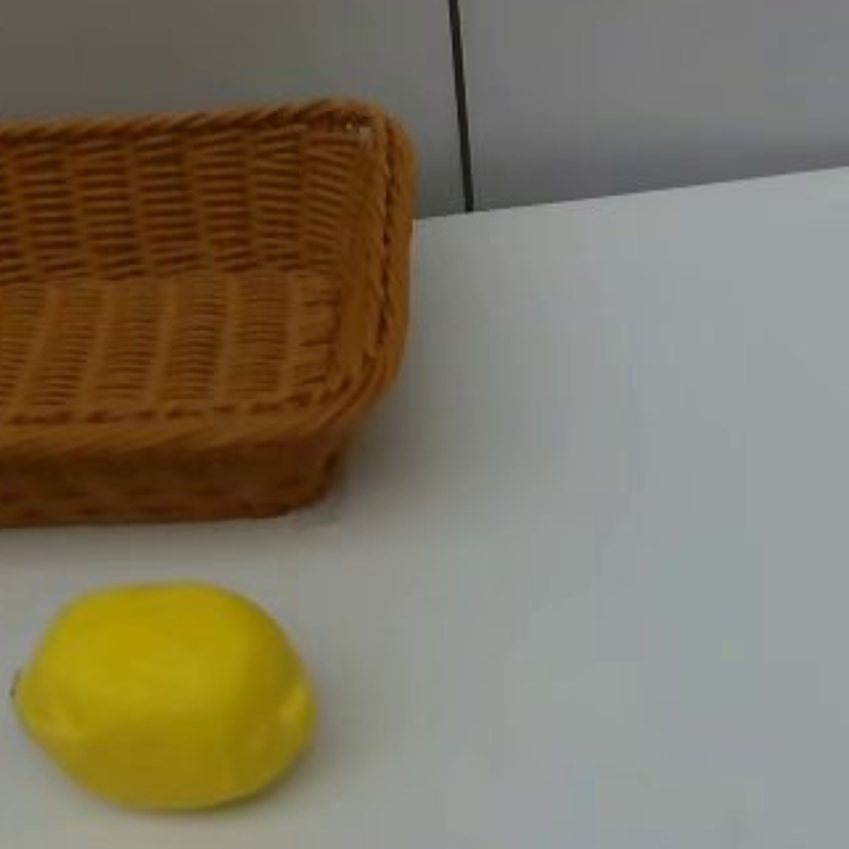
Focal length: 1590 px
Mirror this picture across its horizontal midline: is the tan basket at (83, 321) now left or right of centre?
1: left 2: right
1
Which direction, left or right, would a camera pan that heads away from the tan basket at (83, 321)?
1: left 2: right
2
